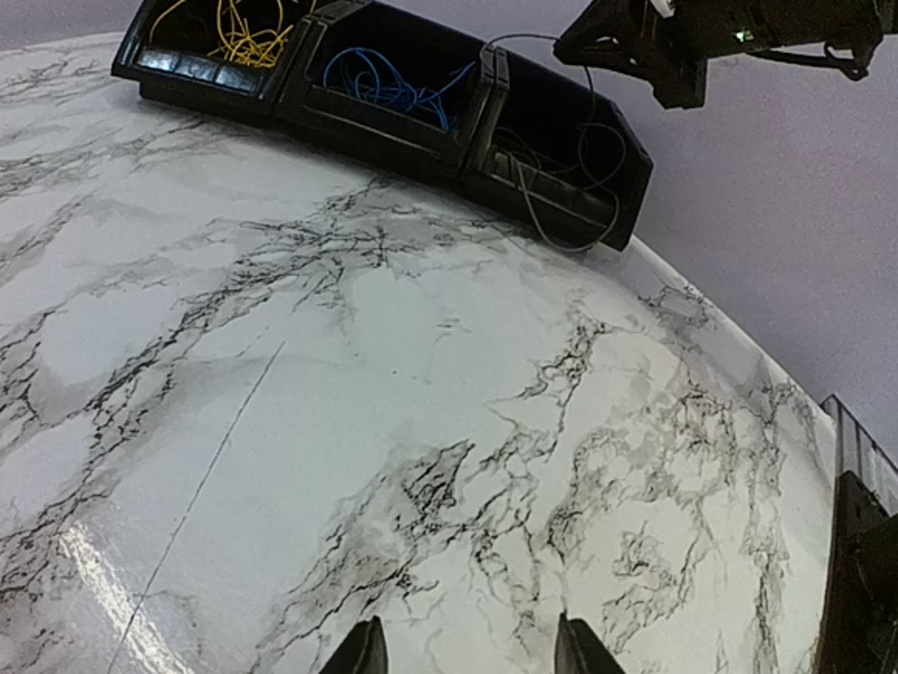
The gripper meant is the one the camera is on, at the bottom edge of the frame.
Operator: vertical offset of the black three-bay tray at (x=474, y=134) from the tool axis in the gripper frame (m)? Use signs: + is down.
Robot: -0.10
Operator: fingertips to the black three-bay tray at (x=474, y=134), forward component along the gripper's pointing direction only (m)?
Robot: 0.27
